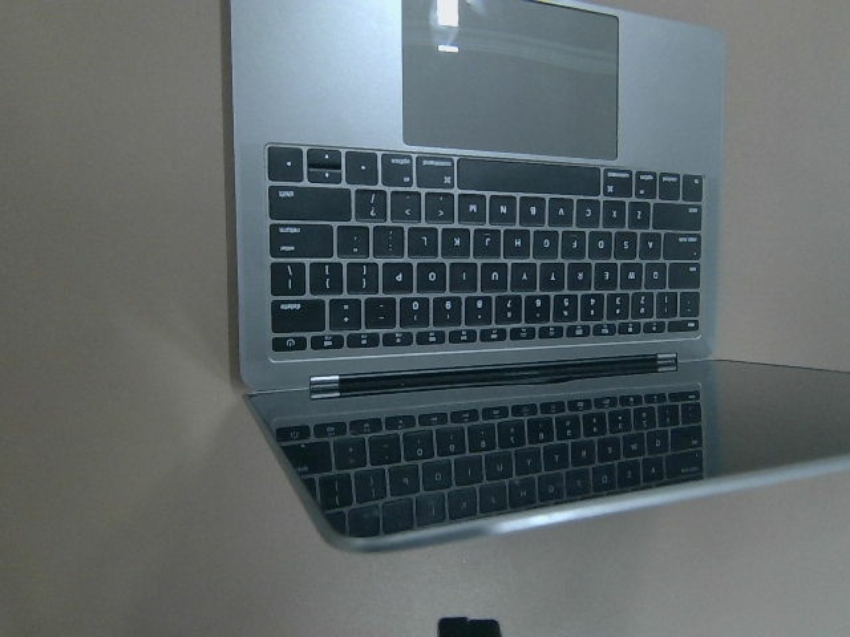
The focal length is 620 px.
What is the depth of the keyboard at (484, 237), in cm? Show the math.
True size ≈ 10.5 cm
Edge pixels: (484, 158), (484, 348)
Size in the image = 348 − 158 = 190 px
Distance from the camera = focal length × true size ÷ size in the image = 620 × 10.5 ÷ 190 = 34.3 cm
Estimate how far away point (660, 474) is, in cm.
16.7
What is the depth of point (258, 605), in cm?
32.1
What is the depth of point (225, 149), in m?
0.300
